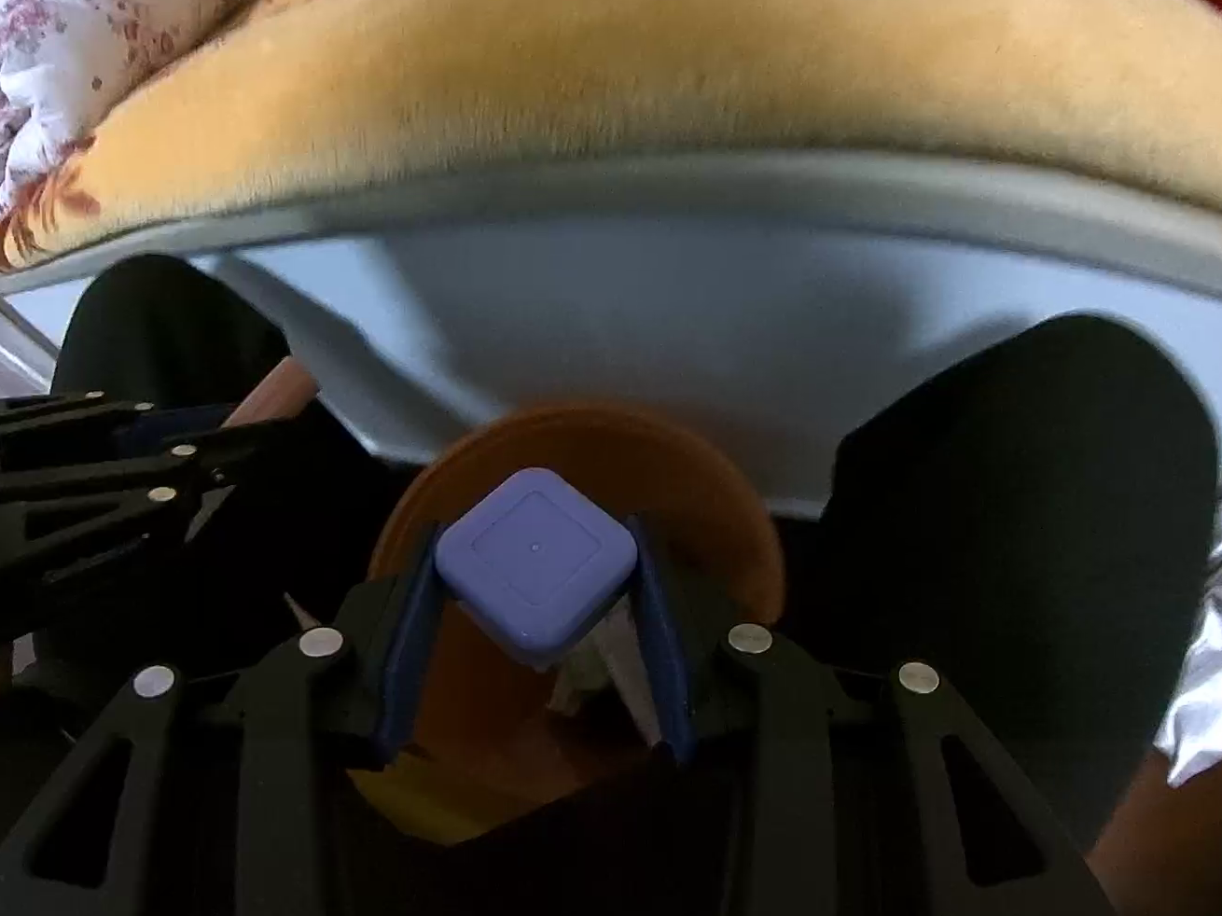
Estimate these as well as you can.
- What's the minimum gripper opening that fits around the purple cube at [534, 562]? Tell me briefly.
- The purple cube at [534, 562] has a width of 3 centimetres.
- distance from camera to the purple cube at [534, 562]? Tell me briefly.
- From where the picture was taken, the purple cube at [534, 562] is about 10 centimetres away.
